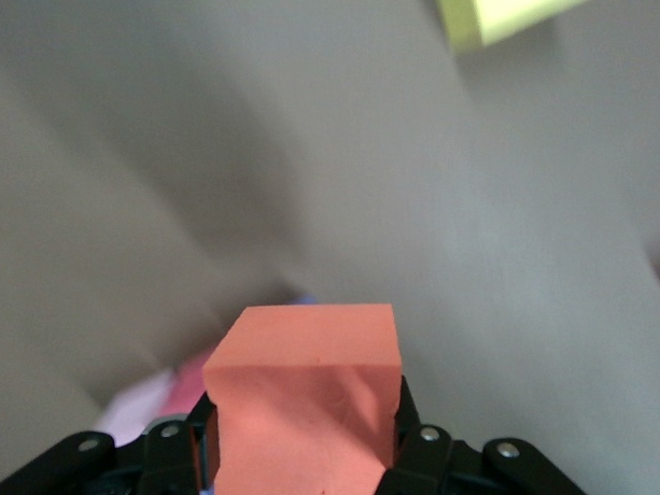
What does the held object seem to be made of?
Foam, by the look of it
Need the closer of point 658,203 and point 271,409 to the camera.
point 271,409
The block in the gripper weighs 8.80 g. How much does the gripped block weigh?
8.80 g
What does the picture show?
A black gripper holds an orange block above a plain grey surface, with a yellow-green block at the top and some pink and pale purple objects partly hidden behind the gripper.
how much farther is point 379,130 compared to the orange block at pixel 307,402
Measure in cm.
14.9
